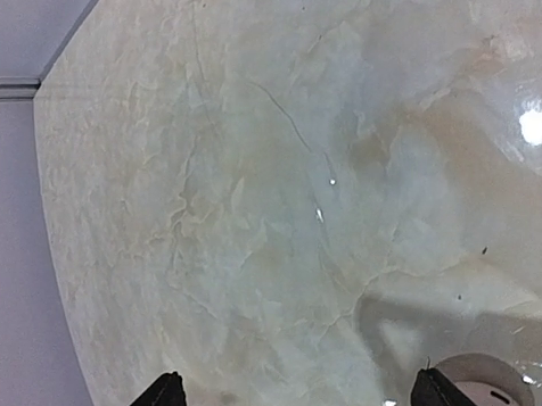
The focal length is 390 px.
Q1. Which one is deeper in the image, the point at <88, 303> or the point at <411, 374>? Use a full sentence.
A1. Ranking the point at <411, 374> and the point at <88, 303> by depth, the farther comes out as the point at <88, 303>.

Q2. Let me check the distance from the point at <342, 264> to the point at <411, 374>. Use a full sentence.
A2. From the point at <342, 264> to the point at <411, 374> it is 5.8 cm.

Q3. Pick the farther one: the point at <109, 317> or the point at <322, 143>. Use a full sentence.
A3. Of the point at <109, 317> and the point at <322, 143>, the more remote from the camera is the point at <109, 317>.

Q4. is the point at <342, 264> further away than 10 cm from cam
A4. yes

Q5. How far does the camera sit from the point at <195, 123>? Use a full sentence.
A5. The distance from the camera to the point at <195, 123> comes out to 22.3 cm.

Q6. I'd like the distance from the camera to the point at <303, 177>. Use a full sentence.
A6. From where the picture was taken, the point at <303, 177> is about 17.4 cm away.

